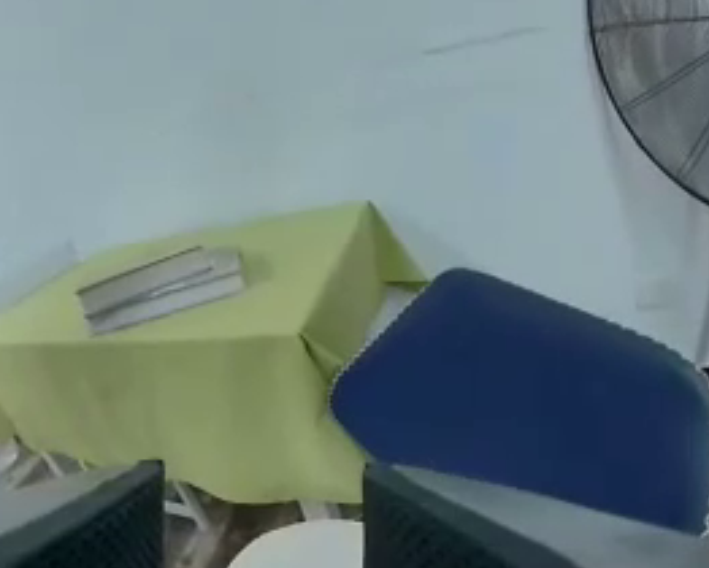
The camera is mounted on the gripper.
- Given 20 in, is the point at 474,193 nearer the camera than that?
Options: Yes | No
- No
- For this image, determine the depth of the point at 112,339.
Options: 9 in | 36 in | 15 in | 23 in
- 23 in
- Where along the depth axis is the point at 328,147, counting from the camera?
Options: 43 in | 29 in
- 43 in
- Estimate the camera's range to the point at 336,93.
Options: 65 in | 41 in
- 41 in
